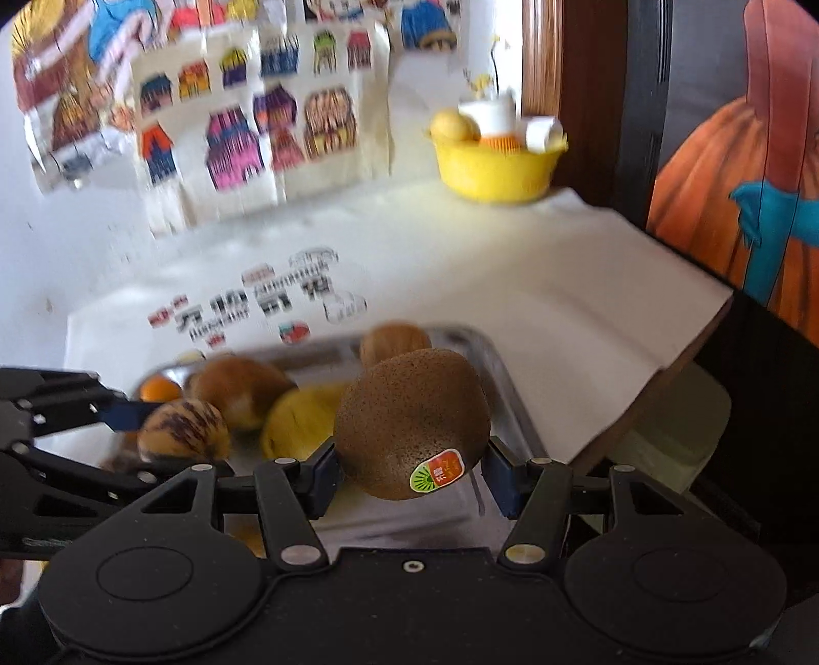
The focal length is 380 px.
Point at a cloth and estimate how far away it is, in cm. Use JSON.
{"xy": [581, 303], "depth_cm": 34.6}
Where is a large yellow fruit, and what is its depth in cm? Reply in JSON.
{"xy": [302, 416], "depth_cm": 19.9}
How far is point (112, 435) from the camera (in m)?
0.238
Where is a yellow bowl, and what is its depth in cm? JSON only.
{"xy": [481, 174], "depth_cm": 47.0}
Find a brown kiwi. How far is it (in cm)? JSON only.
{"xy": [396, 338], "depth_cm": 25.7}
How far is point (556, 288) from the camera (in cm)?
36.7
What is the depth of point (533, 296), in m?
0.357
